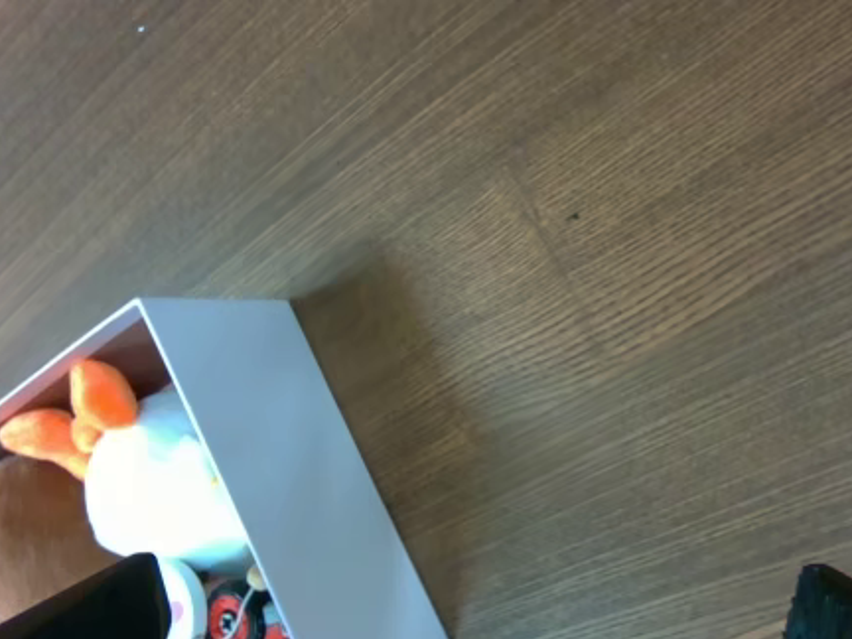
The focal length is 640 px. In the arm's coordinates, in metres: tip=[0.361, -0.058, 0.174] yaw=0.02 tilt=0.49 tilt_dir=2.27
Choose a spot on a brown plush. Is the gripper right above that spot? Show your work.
Brown plush: at (32, 551)
Where the gripper would land: (632, 413)
Gap right in the picture ≈ -0.258 m
Gap up in the picture ≈ -0.066 m
Picture right, in the arm's axes = (cos(yaw), sin(yaw)) = (cos(0.02), sin(0.02)) = (1.000, 0.020)
Picture up, in the arm's axes = (-sin(yaw), cos(yaw)) = (-0.020, 1.000)
Move = gap right × picture right + gap up × picture up = -0.258 × (1.000, 0.020) + (-0.066) × (-0.020, 1.000) = (-0.257, -0.071) m
Goal = tip + move = (0.361, -0.058) + (-0.257, -0.071) = (0.104, -0.129) m
Length of the move = √((-0.257)² + (-0.071)²) = 0.267 m
Lined up (within 0.02 m)? 0.267 ≥ 0.02, so no
